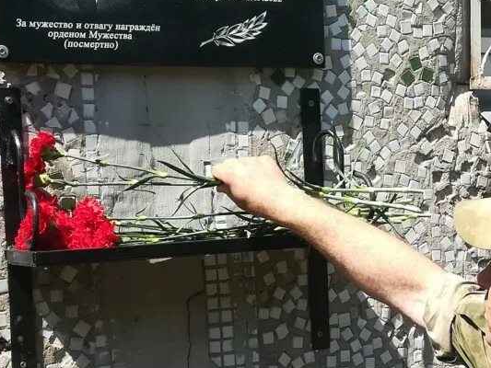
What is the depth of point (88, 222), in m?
2.154
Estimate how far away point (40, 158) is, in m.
2.174
